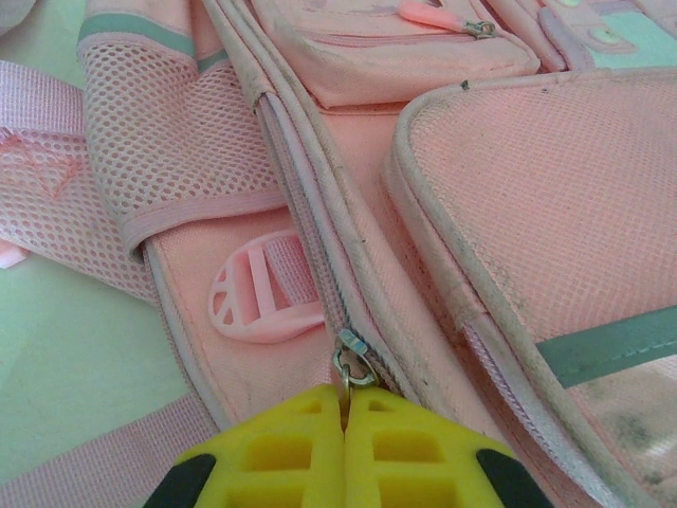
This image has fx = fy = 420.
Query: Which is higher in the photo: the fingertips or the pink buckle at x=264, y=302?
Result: the pink buckle at x=264, y=302
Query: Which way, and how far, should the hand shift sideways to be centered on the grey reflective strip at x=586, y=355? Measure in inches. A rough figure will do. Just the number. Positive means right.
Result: 2
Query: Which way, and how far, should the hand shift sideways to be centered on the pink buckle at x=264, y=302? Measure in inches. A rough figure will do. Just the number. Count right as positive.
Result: -1
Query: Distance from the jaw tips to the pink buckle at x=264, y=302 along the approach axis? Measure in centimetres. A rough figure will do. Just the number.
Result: 4
